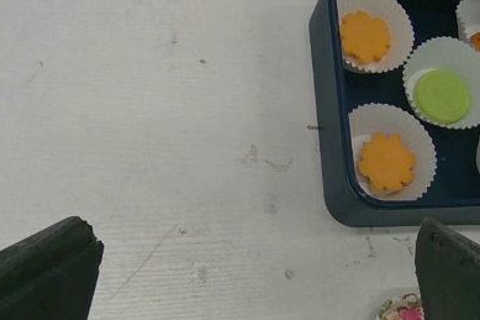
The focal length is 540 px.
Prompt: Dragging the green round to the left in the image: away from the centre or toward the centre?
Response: toward the centre

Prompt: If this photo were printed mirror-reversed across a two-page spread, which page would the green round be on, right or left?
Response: left

